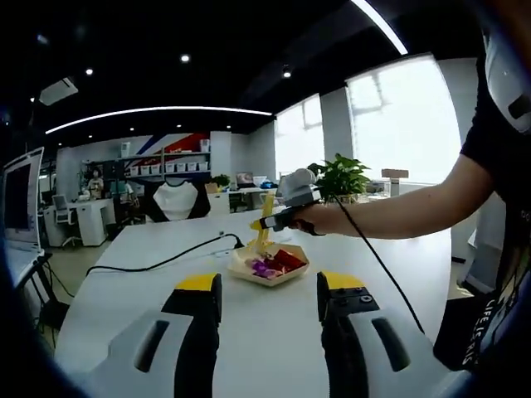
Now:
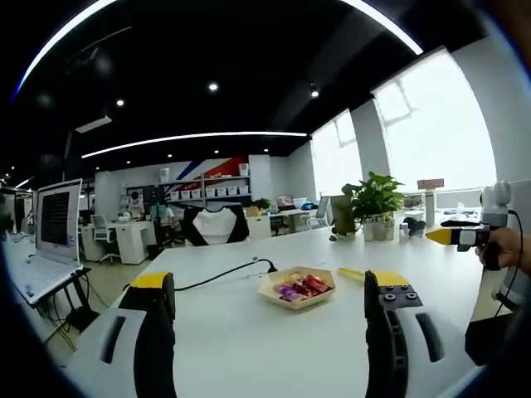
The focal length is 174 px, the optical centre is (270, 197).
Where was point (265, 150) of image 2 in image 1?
[228, 127]
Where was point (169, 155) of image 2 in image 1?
[131, 128]
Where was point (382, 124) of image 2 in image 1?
[351, 112]
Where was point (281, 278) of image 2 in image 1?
[251, 253]
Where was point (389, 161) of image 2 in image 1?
[354, 147]
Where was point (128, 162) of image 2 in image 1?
[90, 136]
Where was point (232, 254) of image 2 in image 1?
[195, 230]
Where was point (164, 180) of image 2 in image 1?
[125, 154]
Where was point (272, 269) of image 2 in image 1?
[239, 244]
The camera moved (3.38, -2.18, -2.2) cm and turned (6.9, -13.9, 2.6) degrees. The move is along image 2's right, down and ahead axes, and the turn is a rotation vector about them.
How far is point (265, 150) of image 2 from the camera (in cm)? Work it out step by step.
In image 1: (228, 127)
Lens distortion: too large to triangulate
Depth: about 550.3 cm
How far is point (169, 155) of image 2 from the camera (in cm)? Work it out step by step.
In image 1: (131, 128)
Lens distortion: too large to triangulate
Depth: about 461.9 cm
